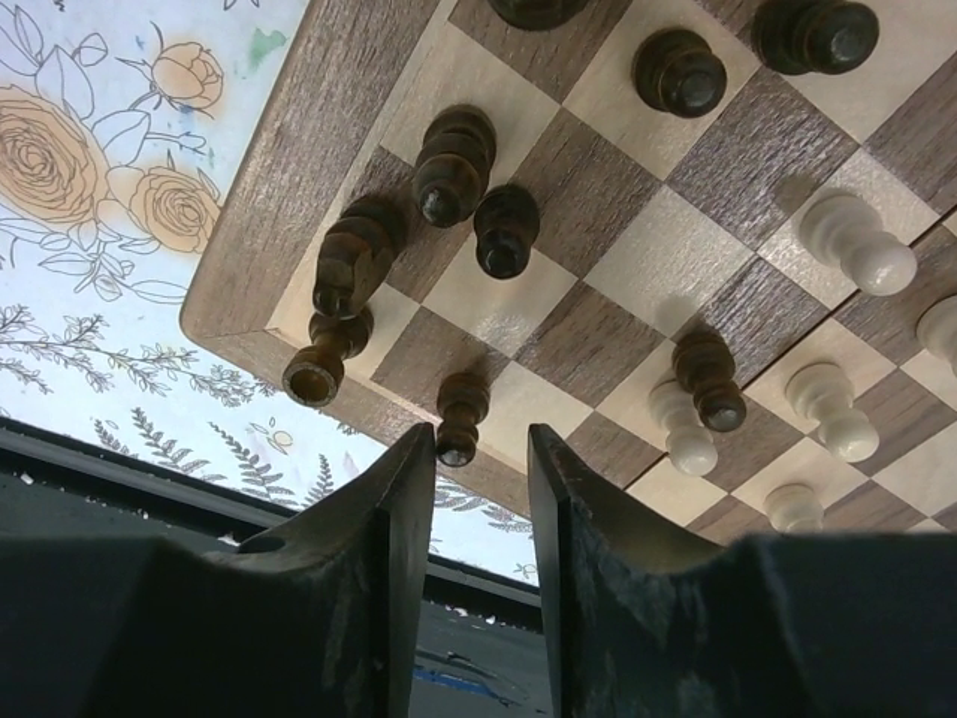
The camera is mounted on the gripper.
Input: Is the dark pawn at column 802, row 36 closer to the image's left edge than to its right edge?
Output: No
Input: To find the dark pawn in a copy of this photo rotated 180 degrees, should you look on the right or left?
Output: Left
